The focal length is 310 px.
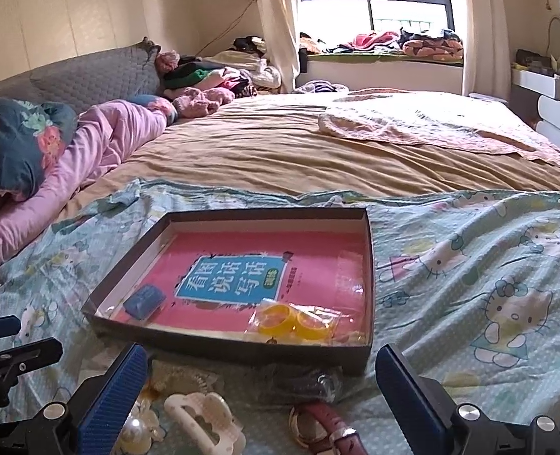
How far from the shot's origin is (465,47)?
1.946 metres

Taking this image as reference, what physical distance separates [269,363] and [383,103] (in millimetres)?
1274

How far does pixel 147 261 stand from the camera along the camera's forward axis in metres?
0.404

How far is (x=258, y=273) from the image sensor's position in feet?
1.172

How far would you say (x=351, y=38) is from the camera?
8.816ft

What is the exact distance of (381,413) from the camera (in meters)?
0.194

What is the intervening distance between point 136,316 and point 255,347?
149mm

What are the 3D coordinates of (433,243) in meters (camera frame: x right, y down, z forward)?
(0.195, 0.016, 0.360)

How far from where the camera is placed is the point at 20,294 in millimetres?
381

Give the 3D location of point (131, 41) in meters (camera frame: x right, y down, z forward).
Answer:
(-1.104, -1.490, 1.889)

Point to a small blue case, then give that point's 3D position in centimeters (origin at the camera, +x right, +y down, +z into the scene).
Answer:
(146, 299), at (-14.5, 7.6, 30.6)

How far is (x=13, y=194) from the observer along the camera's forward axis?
52.6cm

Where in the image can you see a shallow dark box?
(370, 281)

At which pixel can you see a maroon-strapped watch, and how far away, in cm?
(332, 435), 14.0 cm

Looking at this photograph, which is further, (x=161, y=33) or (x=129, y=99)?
(x=161, y=33)

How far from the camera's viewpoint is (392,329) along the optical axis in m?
0.266

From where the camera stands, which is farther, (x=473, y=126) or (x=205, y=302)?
(x=473, y=126)

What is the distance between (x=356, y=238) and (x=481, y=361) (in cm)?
22.6

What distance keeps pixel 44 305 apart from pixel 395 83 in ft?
9.392

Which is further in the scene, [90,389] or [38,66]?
[38,66]
